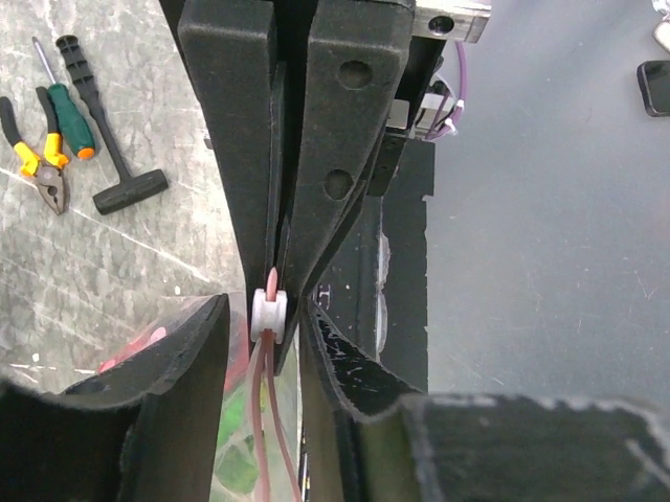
Does the end effector need a leftward or rightward shift to align with the screwdriver @ (73, 124)?
left
What is the separation between the fingertips and the small hammer @ (135, 188), in mm? Roughly is fine.
339
What's the approach-axis offset to the screwdriver @ (73, 124) from the fingertips, in mm? Roughly is fine.
302
